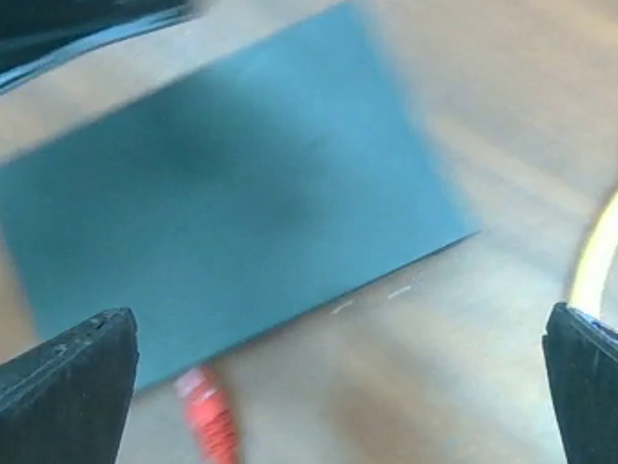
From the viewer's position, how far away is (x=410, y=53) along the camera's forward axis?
28.6cm

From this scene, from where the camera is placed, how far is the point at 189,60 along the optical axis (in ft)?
0.963

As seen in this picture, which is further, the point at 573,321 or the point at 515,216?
the point at 515,216

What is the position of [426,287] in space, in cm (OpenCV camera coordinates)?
(4.6, 2.1, 27.4)

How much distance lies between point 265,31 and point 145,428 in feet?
0.538

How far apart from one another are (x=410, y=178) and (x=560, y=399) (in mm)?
131

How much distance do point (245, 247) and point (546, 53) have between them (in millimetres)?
143

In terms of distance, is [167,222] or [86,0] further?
[167,222]

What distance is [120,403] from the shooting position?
0.456 ft

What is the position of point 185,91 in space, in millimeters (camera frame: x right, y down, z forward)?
(-45, -52, 266)

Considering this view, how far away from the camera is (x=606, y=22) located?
11.08 inches

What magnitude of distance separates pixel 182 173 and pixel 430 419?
0.130 m

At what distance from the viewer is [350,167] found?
0.257 meters

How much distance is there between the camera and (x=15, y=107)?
297 millimetres

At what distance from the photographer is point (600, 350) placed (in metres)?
0.119

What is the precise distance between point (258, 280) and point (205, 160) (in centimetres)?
4.8

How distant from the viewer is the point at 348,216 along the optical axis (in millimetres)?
255

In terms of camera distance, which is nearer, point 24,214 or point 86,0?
point 86,0

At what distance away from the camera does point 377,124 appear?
0.847 feet

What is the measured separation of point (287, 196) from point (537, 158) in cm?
10.1

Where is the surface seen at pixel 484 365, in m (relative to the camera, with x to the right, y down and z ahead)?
(0.067, 0.051, 0.268)
